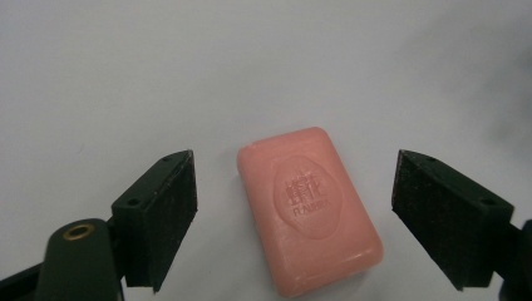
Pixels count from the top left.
Q: What would a ruler say the pink soap bar at (321,246) is, lengthwise in inches?
A: 2.9 in
Q: Could you tell me the width of the pink soap bar at (321,246) in inches?
A: 2.0 in
